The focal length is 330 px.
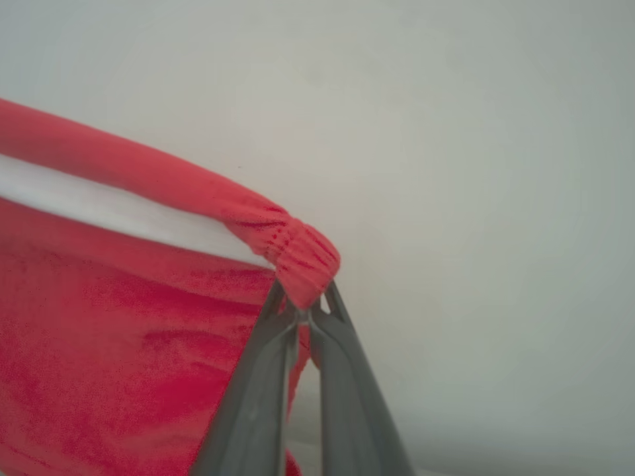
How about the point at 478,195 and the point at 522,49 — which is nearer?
the point at 522,49

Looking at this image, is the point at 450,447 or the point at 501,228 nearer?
the point at 501,228

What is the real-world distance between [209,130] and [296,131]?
3.61 inches

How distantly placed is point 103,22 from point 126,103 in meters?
0.076

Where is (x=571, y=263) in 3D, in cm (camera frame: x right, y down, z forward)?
(24.6, 2.4, 30.8)

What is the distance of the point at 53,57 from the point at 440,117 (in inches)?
15.89

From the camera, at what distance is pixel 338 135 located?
0.315 meters

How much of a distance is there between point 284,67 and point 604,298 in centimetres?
38.3

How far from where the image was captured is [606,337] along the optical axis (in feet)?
1.053

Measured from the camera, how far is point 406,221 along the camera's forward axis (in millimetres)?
327

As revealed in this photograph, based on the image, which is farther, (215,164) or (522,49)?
(215,164)

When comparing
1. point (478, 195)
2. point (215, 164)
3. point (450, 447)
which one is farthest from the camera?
point (450, 447)

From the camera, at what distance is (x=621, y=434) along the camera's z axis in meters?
0.350

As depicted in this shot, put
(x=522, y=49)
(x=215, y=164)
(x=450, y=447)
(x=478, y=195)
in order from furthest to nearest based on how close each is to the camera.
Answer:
(x=450, y=447) → (x=215, y=164) → (x=478, y=195) → (x=522, y=49)

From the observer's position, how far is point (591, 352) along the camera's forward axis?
1.079 feet

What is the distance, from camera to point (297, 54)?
0.979 ft

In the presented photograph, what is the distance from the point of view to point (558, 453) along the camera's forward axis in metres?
0.374

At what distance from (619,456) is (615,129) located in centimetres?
39.3

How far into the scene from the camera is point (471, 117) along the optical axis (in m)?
0.286

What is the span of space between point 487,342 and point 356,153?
0.250 metres

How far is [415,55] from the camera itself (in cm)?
27.8

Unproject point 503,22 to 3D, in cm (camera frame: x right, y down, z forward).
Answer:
(14.6, -16.9, 26.0)

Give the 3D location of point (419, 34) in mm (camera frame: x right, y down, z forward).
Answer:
(83, -166, 273)
